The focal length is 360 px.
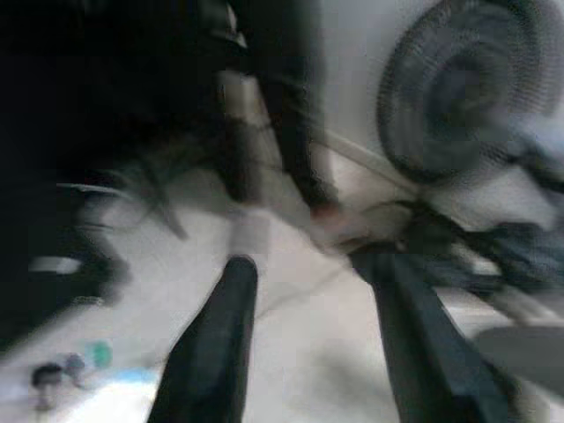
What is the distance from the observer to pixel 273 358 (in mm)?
773

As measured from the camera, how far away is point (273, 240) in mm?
1001

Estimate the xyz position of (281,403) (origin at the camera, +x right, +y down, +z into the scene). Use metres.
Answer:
(-0.008, 0.379, 0.704)

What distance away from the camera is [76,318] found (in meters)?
0.842

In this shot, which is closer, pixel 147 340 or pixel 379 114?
pixel 379 114

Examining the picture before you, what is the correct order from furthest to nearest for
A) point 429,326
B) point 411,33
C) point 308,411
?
point 308,411 > point 411,33 > point 429,326

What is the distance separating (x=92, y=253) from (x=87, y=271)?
48 mm

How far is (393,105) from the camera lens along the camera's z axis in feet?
1.964

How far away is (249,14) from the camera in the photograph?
61.1cm

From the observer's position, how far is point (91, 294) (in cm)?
83.2

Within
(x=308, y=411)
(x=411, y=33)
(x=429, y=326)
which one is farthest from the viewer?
(x=308, y=411)

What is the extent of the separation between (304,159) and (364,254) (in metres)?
0.307

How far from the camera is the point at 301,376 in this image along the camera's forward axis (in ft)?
2.433

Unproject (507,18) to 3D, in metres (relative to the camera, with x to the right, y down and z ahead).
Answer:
(0.368, -0.317, 0.596)

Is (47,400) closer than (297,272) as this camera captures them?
Yes

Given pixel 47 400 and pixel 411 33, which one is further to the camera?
pixel 47 400

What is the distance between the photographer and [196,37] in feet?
1.943

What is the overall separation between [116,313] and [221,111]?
0.537 m

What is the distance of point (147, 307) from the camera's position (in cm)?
86.1

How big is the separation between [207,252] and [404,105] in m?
0.616

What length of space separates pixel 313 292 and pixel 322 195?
24.0cm

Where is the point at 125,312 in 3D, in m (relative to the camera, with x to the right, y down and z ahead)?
(-0.381, 0.243, 0.854)

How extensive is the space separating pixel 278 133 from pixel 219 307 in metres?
0.722
